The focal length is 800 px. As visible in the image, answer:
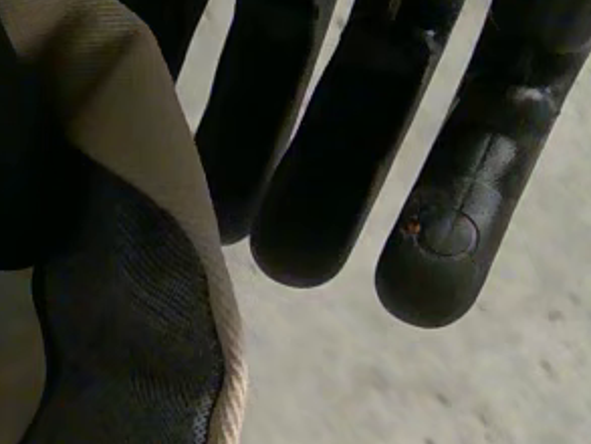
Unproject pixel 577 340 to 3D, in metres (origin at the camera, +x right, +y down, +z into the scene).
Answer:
(0.167, 0.072, 0.497)

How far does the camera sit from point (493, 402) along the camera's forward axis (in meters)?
0.49

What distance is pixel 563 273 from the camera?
0.51m

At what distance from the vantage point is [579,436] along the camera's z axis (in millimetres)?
485

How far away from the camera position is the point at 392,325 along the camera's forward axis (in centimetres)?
49.8

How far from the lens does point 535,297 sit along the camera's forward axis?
0.50 meters

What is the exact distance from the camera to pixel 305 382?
19.31 inches

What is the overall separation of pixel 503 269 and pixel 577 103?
0.375ft

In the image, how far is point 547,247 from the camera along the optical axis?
0.51 m

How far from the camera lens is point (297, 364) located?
49.3 cm

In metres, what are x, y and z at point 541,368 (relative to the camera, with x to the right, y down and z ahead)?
(0.146, 0.089, 0.493)

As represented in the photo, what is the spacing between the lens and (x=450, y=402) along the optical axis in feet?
1.60

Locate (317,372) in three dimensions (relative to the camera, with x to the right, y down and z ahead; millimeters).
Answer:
(13, 93, 492)
